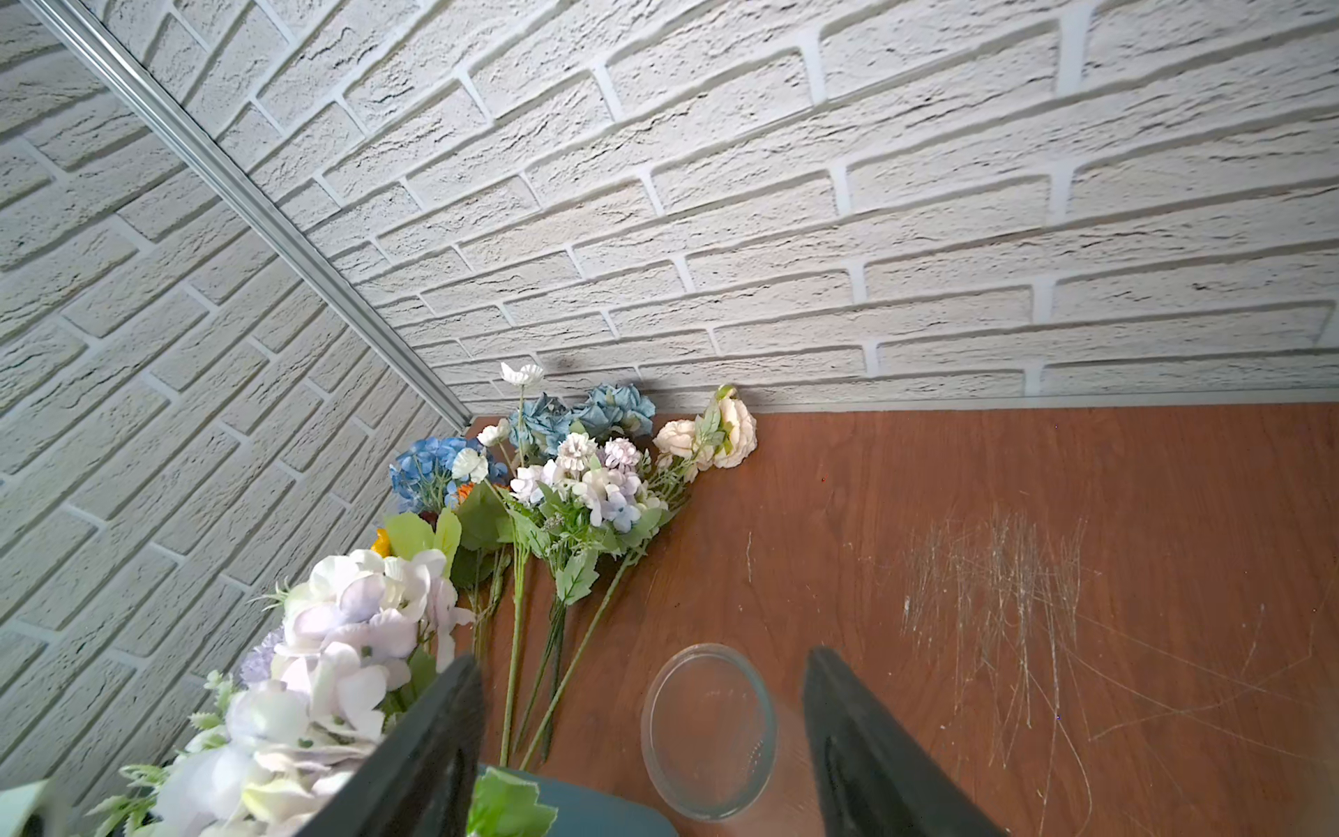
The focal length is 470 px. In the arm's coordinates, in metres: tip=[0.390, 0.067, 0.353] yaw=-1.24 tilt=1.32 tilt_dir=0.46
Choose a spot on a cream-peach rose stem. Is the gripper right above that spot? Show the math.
Cream-peach rose stem: pixel (625, 562)
Where the gripper would land: below the picture
Gap right in the picture: about -0.182 m
Gap up in the picture: about 0.240 m
Picture right, in the arm's axes = (cos(yaw), sin(yaw)) = (cos(-1.24), sin(-1.24)) = (0.325, -0.946)
Picture up, in the arm's axes = (-sin(yaw), cos(yaw)) = (0.946, 0.325)
Move = gap right * picture right + gap up * picture up = -0.182 * (0.325, -0.946) + 0.240 * (0.946, 0.325) = (0.168, 0.250) m
New position = tip + move = (0.390, 0.067) + (0.168, 0.250) = (0.558, 0.317) m
Length of the move = sqrt(0.168^2 + 0.250^2) = 0.301 m
Lined up (within 0.02 m)? 0.301 >= 0.02, so no
